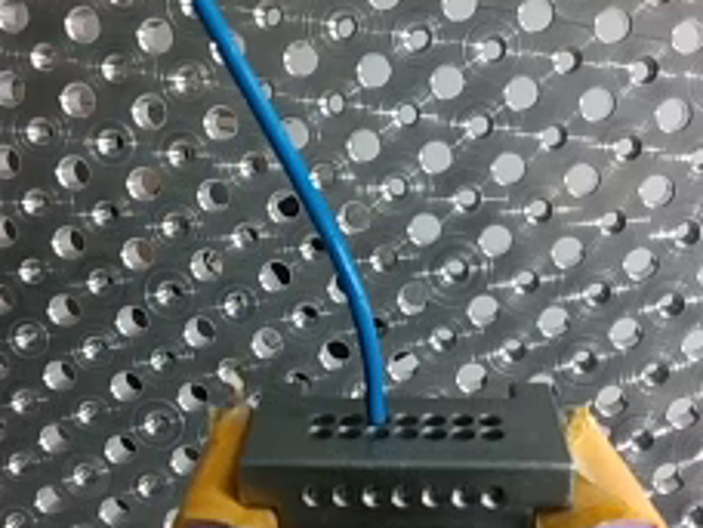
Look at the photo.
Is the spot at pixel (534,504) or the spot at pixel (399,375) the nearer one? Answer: The spot at pixel (534,504) is nearer.
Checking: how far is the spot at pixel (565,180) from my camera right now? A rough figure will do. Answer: About 25 centimeters from the camera.
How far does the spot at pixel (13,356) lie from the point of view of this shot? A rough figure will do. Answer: Looks like 28 centimeters.
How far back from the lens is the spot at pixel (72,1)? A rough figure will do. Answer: It's 26 centimeters away.
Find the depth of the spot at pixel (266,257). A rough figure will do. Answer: Estimated at 27 centimeters.
